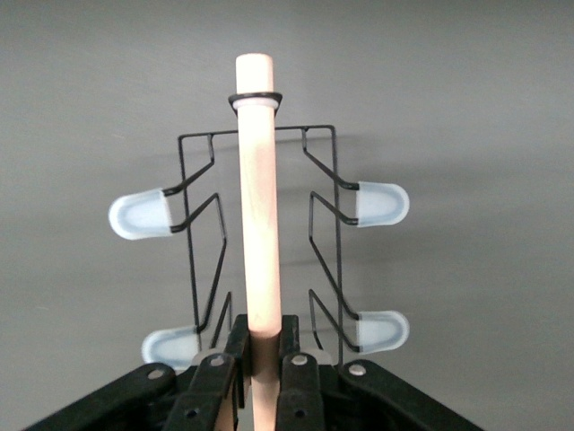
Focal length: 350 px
Q1. Depth to the spot at <519, 361>, please.
A1. 45.2cm

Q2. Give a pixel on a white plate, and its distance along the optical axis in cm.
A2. not in the image

Q3. Give a pixel on the rod, and its distance along the optical axis in cm.
A3. <258, 197>, 13.0cm

Q4. Give me the depth of the spot at <414, 127>.
A4. 37.7cm

